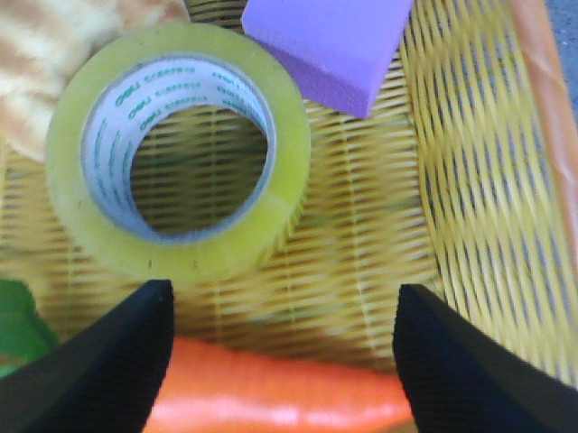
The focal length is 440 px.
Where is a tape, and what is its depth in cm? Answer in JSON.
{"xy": [165, 69], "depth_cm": 20.3}
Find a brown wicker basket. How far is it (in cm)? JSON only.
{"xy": [446, 191], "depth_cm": 21.2}
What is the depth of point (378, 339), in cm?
20.5
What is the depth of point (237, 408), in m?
0.174
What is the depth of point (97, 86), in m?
0.197
